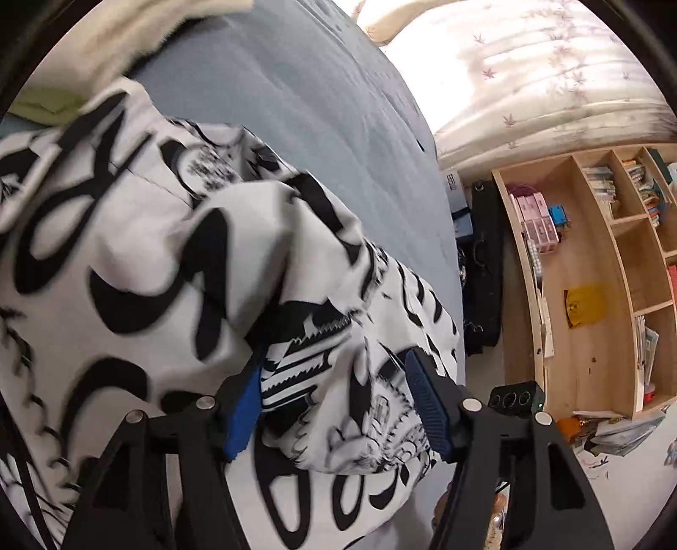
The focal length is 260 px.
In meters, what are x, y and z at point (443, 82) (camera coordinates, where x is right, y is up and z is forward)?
(0.443, 0.855, 0.768)

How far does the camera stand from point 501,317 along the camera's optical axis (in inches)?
41.29

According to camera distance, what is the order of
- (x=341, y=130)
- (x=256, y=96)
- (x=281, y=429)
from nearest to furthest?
(x=281, y=429) → (x=256, y=96) → (x=341, y=130)

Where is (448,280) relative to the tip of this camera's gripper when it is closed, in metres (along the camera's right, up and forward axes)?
(0.242, 0.049, 0.402)

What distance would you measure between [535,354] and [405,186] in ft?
2.713

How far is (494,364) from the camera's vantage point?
1.052 m

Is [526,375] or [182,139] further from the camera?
[526,375]

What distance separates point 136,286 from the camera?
0.070 meters

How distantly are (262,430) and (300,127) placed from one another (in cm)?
22.8

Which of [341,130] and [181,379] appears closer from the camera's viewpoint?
[181,379]

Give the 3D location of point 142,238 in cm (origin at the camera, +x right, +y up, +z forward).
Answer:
(-6.6, 1.6, 6.9)

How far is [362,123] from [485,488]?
1.278 ft

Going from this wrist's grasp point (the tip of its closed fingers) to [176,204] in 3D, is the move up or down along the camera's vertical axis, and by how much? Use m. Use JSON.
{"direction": "up", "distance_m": 0.067}

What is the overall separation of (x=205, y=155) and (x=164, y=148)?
24mm

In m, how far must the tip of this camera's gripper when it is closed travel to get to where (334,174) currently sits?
0.173

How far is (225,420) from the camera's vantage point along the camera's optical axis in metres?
0.064

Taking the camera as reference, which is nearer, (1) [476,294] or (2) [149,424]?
(2) [149,424]

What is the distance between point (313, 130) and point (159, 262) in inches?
7.87

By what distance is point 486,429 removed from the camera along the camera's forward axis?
2.37 inches

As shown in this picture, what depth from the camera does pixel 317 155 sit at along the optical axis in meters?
0.212

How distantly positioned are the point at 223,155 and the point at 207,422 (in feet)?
0.419

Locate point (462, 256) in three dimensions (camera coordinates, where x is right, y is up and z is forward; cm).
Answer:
(54.8, 13.5, 104.5)

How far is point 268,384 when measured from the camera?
9.7 cm

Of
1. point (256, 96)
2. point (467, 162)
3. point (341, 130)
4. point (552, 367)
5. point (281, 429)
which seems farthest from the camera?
point (467, 162)

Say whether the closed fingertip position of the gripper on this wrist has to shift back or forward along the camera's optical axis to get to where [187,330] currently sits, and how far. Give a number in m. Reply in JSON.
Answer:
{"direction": "back", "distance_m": 0.047}

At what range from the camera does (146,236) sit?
2.78 inches

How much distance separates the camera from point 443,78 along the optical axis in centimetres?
75.3
